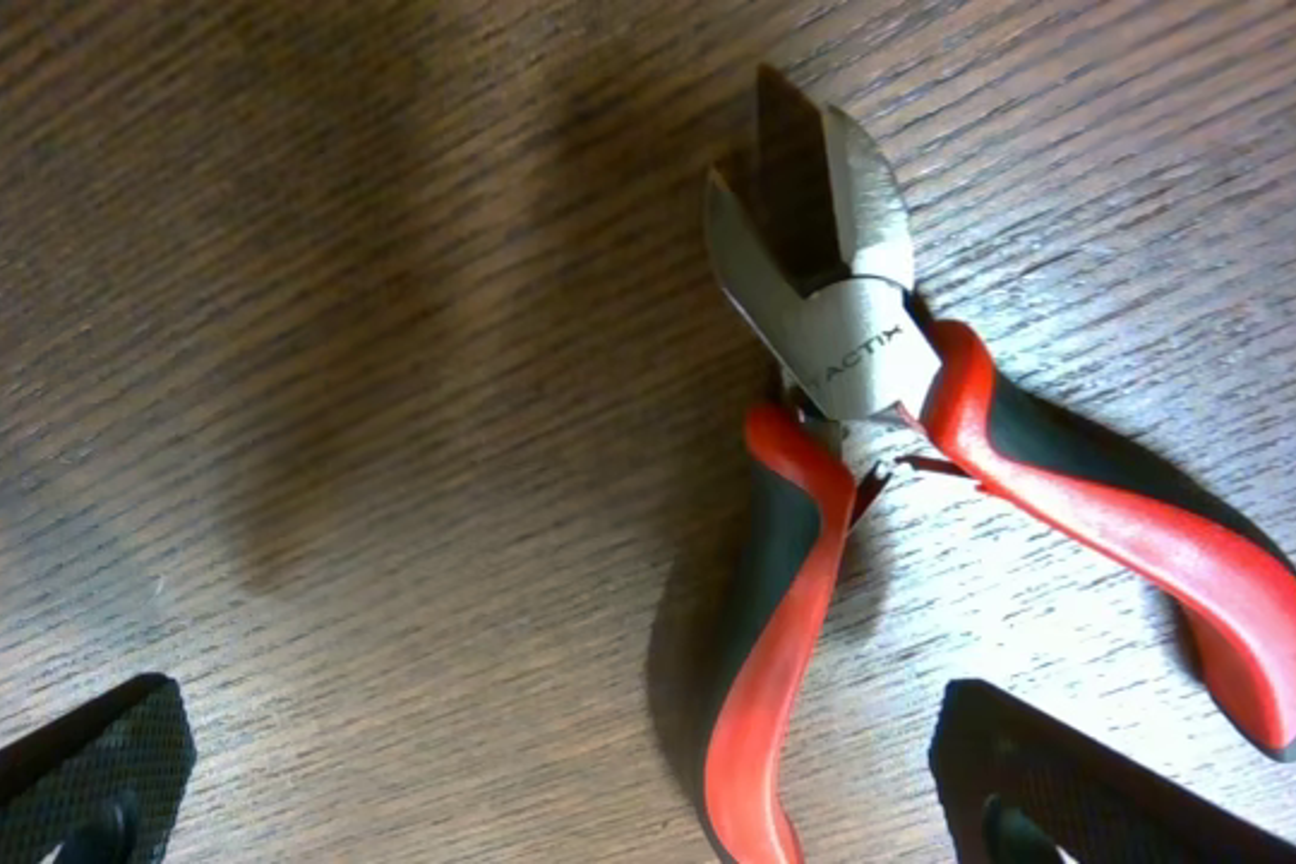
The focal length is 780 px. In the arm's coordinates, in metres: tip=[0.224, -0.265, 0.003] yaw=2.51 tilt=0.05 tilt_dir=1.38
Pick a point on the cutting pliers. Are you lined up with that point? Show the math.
Cutting pliers: pixel (807, 229)
Spot straight below the gripper: (549, 637)
Gap right in the picture ≈ 0.027 m
Gap up in the picture ≈ 0.057 m
Picture right, in the arm's axes = (cos(yaw), sin(yaw)) = (cos(2.51), sin(2.51)) = (-0.807, 0.590)
Picture up, in the arm's axes = (-sin(yaw), cos(yaw)) = (-0.590, -0.807)
Move = gap right × picture right + gap up × picture up = 0.027 × (-0.807, 0.590) + 0.057 × (-0.590, -0.807) = (-0.055, -0.030) m
New position = tip + move = (0.224, -0.265) + (-0.055, -0.030) = (0.169, -0.295) m
Length of the move = √((-0.055)² + (-0.030)²) = 0.063 m
Lined up (within 0.02 m)? 0.063 ≥ 0.02, so no
